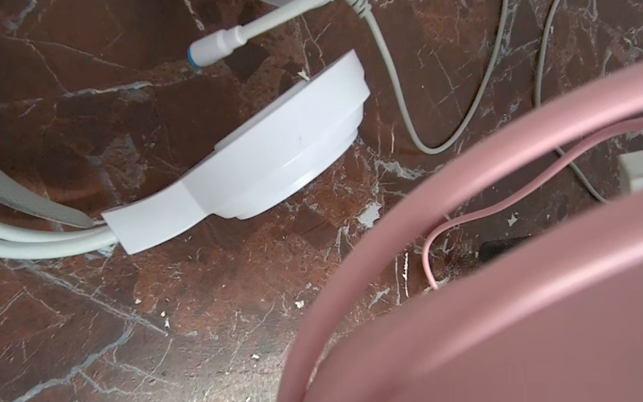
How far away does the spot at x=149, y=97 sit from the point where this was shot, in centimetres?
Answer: 20.8 cm
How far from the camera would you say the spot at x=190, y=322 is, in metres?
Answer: 0.219 m
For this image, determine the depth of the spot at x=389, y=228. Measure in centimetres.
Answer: 6.7 cm
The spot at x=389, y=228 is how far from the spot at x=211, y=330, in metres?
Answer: 0.190 m
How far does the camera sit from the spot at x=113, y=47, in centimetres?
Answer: 19.8 cm
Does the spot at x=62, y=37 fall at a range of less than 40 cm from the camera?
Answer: yes
